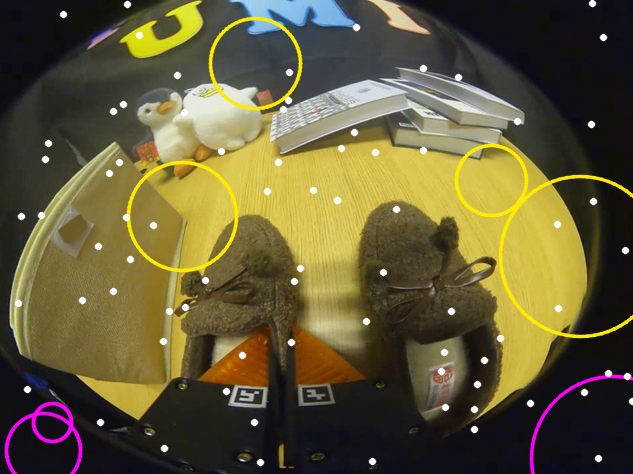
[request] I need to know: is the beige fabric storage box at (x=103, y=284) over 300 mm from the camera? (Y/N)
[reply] N
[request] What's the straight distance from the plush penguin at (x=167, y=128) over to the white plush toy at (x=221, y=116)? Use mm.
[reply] 115 mm
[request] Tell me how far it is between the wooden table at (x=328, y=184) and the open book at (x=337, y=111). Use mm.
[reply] 141 mm
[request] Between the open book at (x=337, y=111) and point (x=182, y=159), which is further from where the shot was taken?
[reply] point (x=182, y=159)
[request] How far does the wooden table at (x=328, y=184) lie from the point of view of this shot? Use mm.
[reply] 282 mm
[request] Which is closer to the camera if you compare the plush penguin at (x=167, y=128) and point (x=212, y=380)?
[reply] point (x=212, y=380)
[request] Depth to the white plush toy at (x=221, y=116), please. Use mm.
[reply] 319 mm
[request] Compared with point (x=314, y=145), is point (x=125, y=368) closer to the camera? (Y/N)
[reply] Y
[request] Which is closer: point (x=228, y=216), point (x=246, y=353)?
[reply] point (x=246, y=353)
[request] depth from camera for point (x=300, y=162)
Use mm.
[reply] 320 mm
